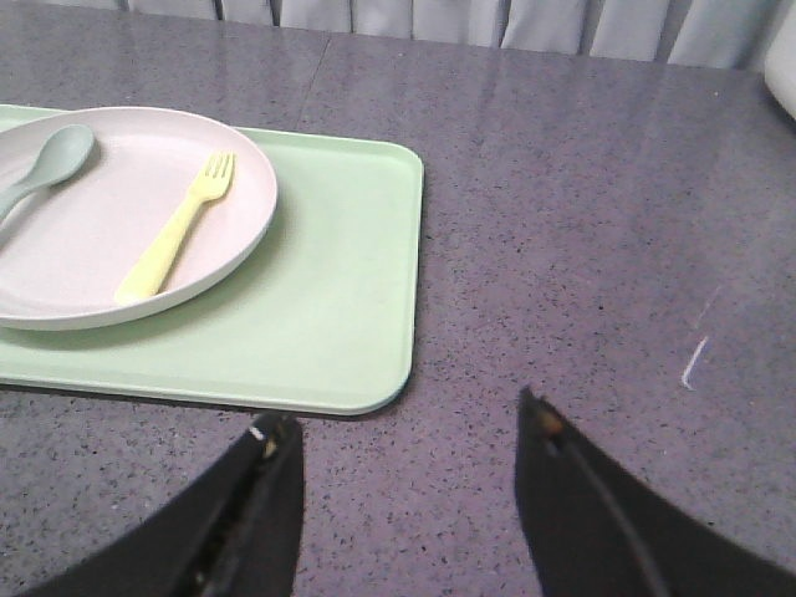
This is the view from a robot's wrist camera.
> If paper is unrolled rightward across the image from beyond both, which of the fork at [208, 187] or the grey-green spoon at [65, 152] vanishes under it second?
the fork
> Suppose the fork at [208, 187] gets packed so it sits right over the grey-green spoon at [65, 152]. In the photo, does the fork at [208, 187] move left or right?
left
